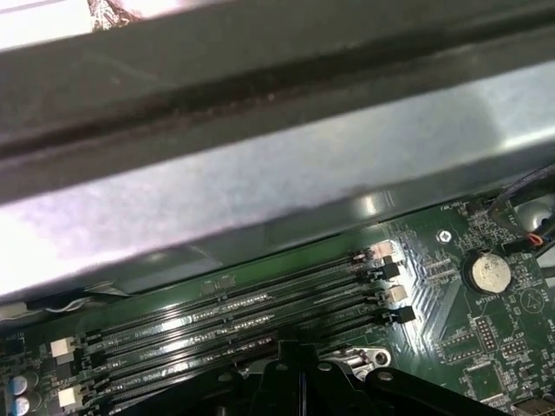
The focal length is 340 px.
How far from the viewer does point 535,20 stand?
3.0 centimetres

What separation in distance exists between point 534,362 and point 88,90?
8.66 inches

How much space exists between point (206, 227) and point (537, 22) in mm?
34

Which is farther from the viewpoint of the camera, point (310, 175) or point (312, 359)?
point (312, 359)

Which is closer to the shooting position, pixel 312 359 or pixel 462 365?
pixel 312 359

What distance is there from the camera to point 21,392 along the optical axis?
0.15 meters

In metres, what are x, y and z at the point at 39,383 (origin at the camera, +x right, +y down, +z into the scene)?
(-0.113, 0.081, 0.160)

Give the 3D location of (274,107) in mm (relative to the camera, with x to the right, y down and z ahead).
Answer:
(0, -9, 28)

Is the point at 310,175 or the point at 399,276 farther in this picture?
the point at 399,276

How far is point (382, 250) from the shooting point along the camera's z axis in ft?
0.53

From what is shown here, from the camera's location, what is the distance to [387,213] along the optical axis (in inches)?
6.74

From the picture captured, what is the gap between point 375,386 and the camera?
4.15 inches

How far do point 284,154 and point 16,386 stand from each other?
7.50 inches

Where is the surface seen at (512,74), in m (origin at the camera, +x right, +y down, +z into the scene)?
(0.021, -0.012, 0.030)

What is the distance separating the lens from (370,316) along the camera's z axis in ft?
0.56

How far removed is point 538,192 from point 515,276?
0.198 ft

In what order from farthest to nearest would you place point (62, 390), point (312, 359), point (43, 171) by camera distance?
point (62, 390), point (312, 359), point (43, 171)

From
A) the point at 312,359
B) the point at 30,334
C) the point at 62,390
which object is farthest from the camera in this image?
the point at 30,334

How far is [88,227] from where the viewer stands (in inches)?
1.03

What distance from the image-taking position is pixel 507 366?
16.9 centimetres

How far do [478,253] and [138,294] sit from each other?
0.17 meters

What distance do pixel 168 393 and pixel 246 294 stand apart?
76 mm

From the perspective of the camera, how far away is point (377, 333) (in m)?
0.17
